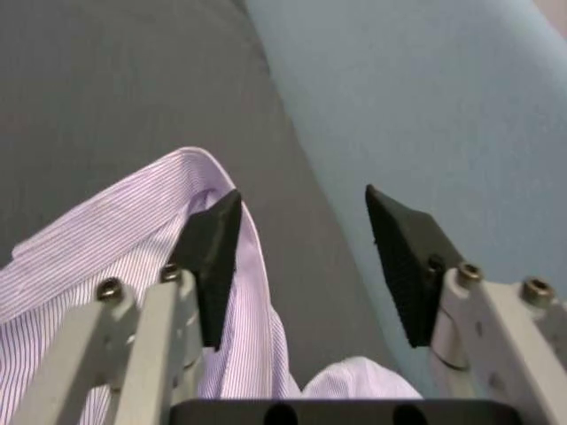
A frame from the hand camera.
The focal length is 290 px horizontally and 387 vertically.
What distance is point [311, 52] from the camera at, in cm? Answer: 60.1 cm.
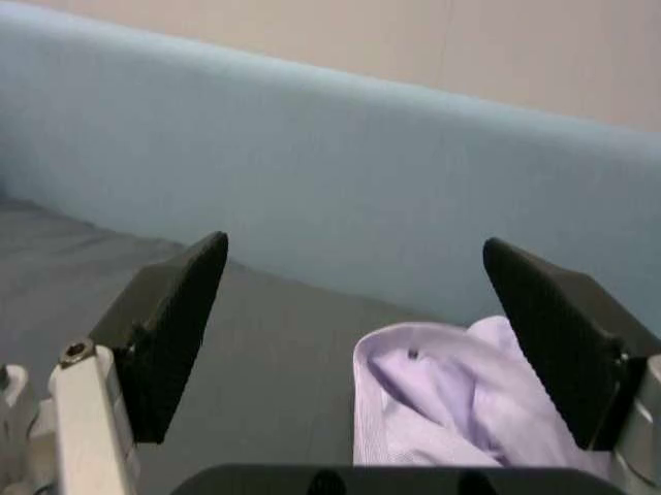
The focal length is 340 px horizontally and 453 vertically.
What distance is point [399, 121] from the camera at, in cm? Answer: 66.4 cm.
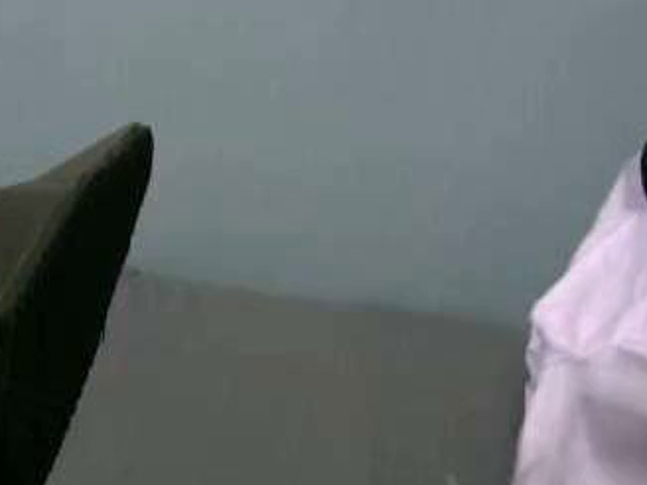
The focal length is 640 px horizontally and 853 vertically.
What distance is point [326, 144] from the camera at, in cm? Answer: 78.1 cm.
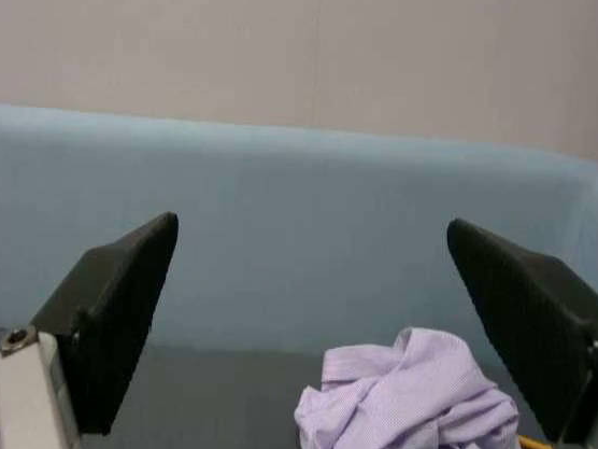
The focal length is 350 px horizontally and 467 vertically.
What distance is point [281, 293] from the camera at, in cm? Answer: 77.9 cm.
